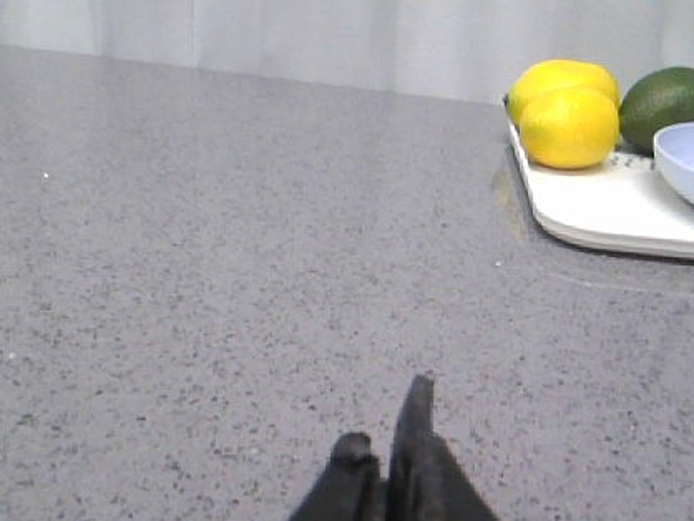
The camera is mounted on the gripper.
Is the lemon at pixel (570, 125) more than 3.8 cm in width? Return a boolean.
True
